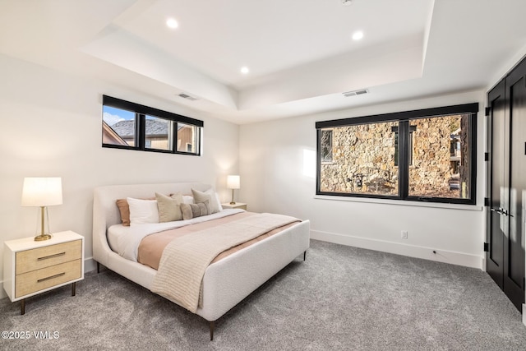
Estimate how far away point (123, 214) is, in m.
2.96
